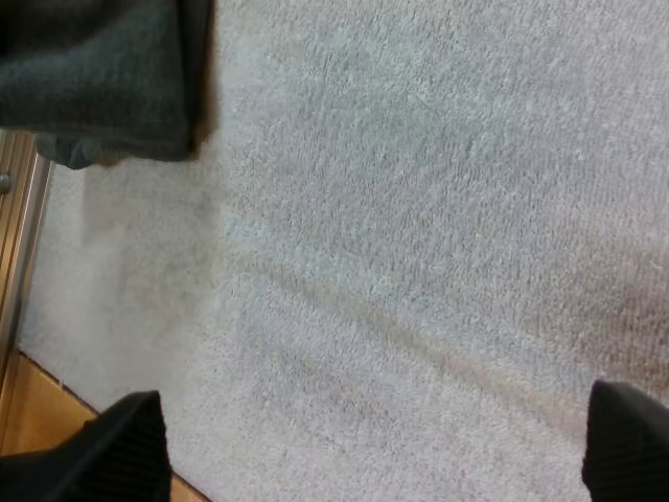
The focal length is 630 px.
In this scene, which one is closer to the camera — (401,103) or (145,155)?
(401,103)

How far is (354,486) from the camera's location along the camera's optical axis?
1.047ft

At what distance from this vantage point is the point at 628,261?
0.24 metres

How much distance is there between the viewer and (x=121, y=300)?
1.511ft

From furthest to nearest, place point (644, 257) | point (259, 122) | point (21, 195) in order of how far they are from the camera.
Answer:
point (21, 195) → point (259, 122) → point (644, 257)

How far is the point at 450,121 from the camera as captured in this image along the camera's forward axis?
294 millimetres

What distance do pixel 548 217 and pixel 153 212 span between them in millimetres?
279

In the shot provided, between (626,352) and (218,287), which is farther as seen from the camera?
(218,287)

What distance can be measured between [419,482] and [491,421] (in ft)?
0.16

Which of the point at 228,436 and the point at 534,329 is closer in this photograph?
the point at 534,329

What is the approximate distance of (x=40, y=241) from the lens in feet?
1.78

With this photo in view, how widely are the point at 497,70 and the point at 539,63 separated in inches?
0.75

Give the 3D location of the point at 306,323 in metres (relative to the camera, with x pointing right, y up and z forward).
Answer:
(-0.019, -0.035, 0.347)

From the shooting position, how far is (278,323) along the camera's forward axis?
36.0 cm

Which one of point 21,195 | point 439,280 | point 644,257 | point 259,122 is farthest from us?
point 21,195

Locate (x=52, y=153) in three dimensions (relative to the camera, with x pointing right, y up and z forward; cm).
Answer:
(-20.5, 7.6, 45.5)

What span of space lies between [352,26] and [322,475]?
0.769 feet

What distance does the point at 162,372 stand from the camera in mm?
425

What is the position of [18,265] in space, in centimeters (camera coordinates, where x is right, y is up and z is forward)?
(-28.0, -0.5, 55.6)

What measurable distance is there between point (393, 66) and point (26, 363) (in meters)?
0.43

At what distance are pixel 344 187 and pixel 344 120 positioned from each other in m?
0.04

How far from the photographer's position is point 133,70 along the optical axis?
0.40 m

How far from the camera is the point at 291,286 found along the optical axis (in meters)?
0.36
